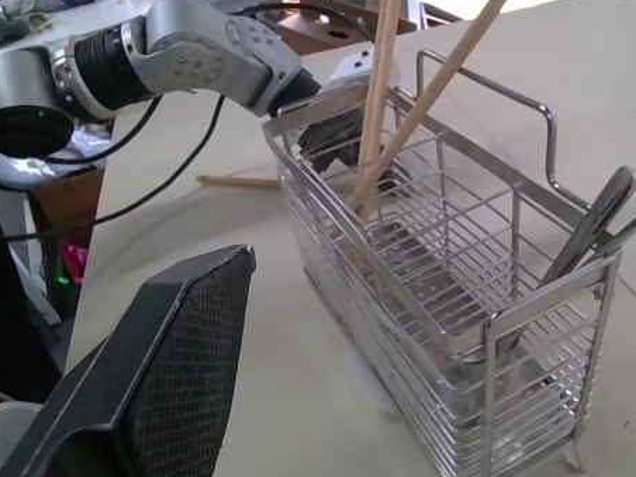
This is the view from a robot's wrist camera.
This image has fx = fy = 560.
Q1. How far off is the spot at x=495, y=429 from whoever took this picture?
A1. 23.1 centimeters.

Q2. From the camera, how far is the spot at x=130, y=325?
A2. 7.2 centimeters.

Q3. Estimate the real-world distance between the spot at x=3, y=52 and the spot at x=92, y=318.
A3. 20.5 centimeters.

Q4. What is the depth value of the spot at x=92, y=318?
A4. 43.1 centimeters.

Q5. How far would I have to move to get from the spot at x=200, y=358 to the spot at x=495, y=429 in a straight line?
A5. 18.9 centimeters.

Q6. what depth is the spot at x=3, y=52 at
A6. 42.1 centimeters.

